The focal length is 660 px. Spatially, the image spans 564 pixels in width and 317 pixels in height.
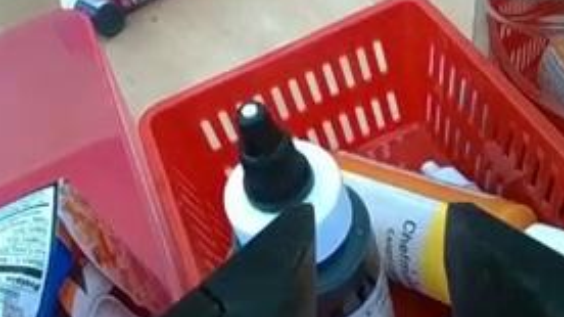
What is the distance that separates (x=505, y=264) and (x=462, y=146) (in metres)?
0.158

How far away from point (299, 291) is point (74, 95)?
230 millimetres

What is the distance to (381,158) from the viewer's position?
25.8 cm

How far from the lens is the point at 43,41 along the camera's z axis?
267 mm

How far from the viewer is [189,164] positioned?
23.9 cm

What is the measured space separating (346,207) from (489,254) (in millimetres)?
57

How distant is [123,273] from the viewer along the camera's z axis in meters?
0.207

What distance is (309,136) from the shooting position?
253 mm

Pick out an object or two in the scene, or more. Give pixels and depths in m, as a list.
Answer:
- red slotted basket (477, 154): 0.224 m

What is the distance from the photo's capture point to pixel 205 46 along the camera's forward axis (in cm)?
33.5

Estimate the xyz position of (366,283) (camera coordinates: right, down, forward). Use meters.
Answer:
(0.020, 0.029, 0.156)

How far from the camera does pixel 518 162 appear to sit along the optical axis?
0.655 ft

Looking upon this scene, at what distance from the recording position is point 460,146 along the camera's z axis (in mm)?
235

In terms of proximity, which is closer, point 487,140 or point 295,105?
point 487,140

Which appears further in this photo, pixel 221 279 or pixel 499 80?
pixel 499 80

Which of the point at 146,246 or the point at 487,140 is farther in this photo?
the point at 146,246

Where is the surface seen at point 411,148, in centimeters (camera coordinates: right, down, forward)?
(5.1, -0.4, 25.7)

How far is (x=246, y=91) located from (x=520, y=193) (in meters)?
0.098
